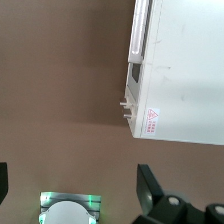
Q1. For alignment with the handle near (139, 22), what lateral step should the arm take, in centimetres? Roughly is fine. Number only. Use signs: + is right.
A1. 9

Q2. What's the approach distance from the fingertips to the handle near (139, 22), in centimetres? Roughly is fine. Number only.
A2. 24

